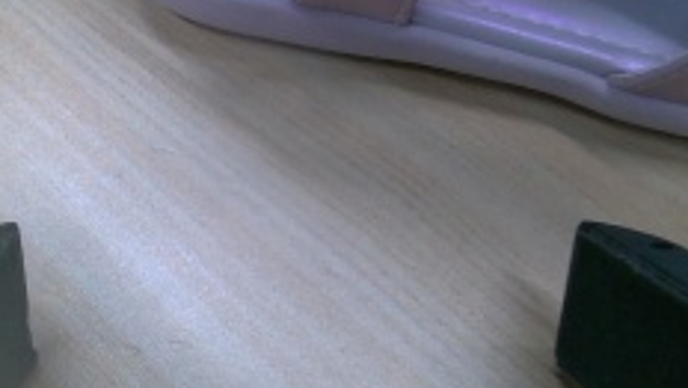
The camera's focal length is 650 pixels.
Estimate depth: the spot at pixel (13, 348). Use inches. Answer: about 3 in
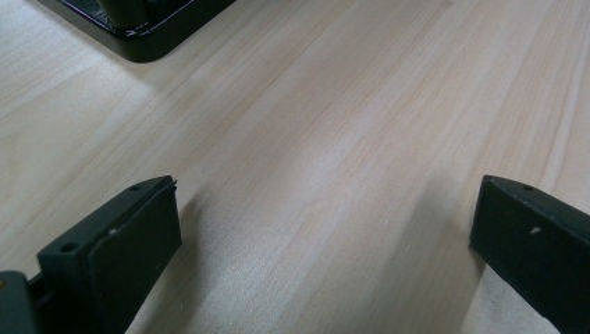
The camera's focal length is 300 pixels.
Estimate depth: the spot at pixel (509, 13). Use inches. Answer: about 6 in
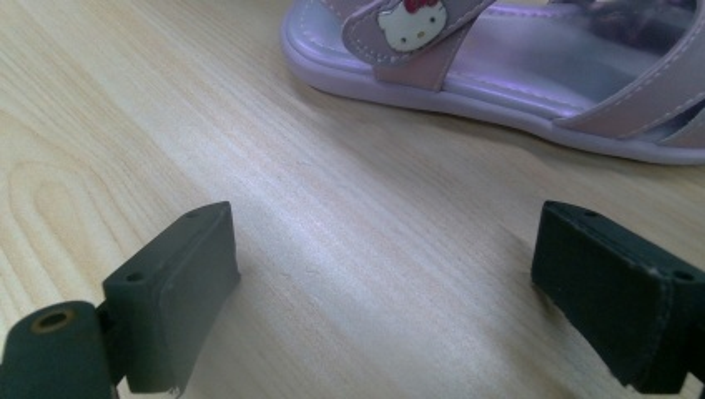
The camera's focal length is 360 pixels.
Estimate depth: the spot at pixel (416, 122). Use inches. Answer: about 5 in
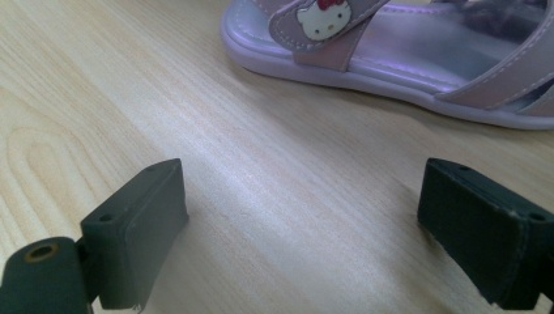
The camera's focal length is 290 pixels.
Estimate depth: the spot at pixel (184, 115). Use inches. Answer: about 5 in
